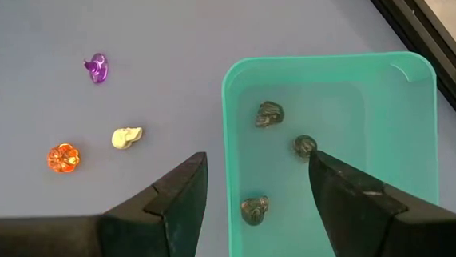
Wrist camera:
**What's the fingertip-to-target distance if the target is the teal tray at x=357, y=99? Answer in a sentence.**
Right now, the teal tray is 14.6 centimeters from the gripper tips.

